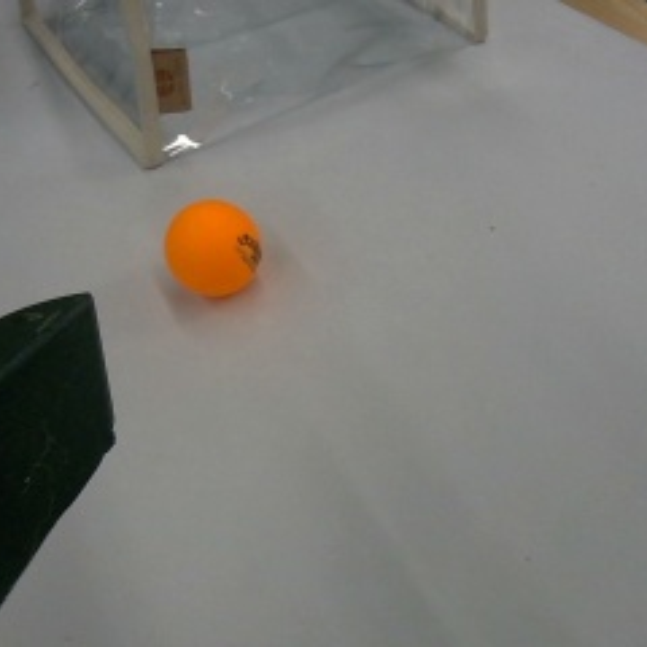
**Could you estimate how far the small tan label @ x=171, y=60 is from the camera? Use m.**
0.284

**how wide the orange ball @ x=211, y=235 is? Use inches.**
1.5

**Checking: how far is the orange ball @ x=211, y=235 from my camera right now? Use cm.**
23.2

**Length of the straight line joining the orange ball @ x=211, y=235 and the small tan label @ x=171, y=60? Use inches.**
4.4

